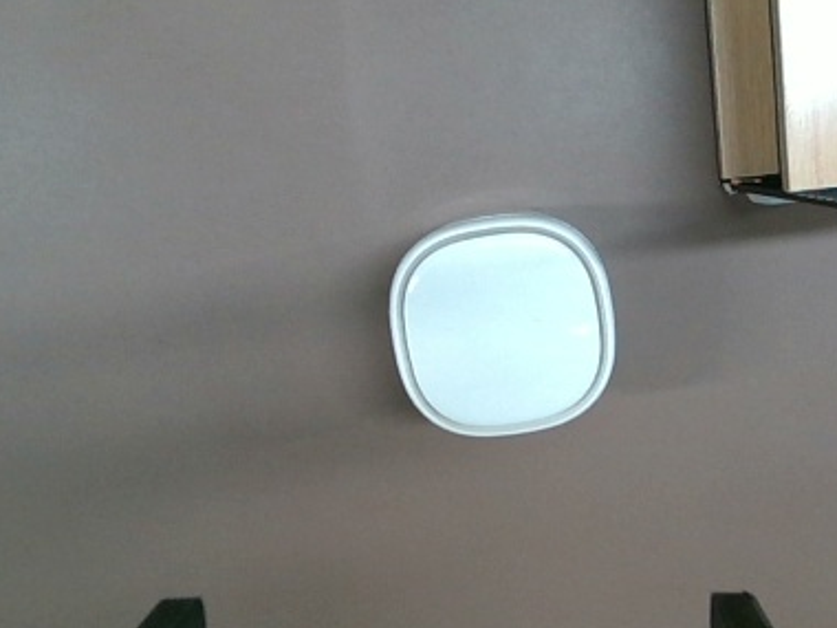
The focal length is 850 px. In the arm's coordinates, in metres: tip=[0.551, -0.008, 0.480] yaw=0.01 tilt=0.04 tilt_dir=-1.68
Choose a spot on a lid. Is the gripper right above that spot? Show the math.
Lid: pixel (498, 302)
Spot straight below the gripper: (509, 286)
Error right in the image ≈ -0.006 m
Error up in the image ≈ -0.009 m
Image right, in the arm's axes = (cos(yaw), sin(yaw)) = (cos(0.01), sin(0.01)) = (1.000, 0.010)
Image up, in the arm's axes = (-sin(yaw), cos(yaw)) = (-0.010, 1.000)
Move = error right × image right + error up × image up = -0.006 × (1.000, 0.010) + (-0.009) × (-0.010, 1.000) = (-0.006, -0.009) m
New position = tip + move = (0.551, -0.008) + (-0.006, -0.009) = (0.545, -0.017) m
Distance to move = √((-0.006)² + (-0.009)²) = 0.011 m
Lined up (within 0.02 m)? 0.011 < 0.02, so yes
